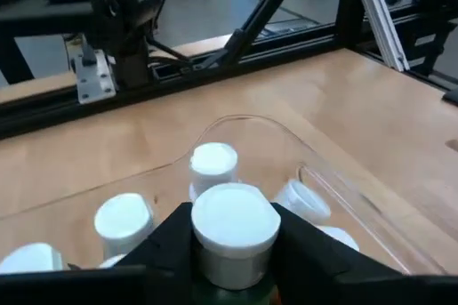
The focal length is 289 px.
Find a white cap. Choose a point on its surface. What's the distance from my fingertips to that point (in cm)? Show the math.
Where the fingertips would meet: at (231, 213), depth ≈ 11.0 cm
White cap: at (235, 218), depth ≈ 8.9 cm
Ahead = object depth - fingertip depth = 8.9 - 11.0 = -2.1 cm
Right of the fingertips ≈ -0.1 cm
Down from the fingertips ≈ -0.2 cm
Straight-line distance = sqrt(ahead^2 + right^2 + down^2) = sqrt((-2.1)^2 + (-0.1)^2 + (-0.2)^2) = 2.1 cm
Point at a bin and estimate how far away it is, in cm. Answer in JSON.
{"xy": [275, 134], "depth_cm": 33.3}
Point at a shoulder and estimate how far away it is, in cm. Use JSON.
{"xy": [229, 301], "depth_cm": 8.8}
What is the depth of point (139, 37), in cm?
38.3
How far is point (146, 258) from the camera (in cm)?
6.5
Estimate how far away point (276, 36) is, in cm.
48.8
